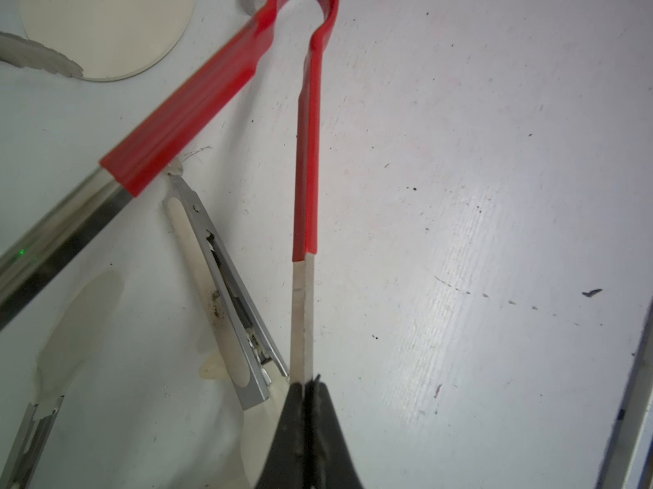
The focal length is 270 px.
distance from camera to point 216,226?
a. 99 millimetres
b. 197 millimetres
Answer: b
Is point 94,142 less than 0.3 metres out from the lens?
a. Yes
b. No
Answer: a
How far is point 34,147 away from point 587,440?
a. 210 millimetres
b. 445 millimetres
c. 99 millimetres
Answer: b
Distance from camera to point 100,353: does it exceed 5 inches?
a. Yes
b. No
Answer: a
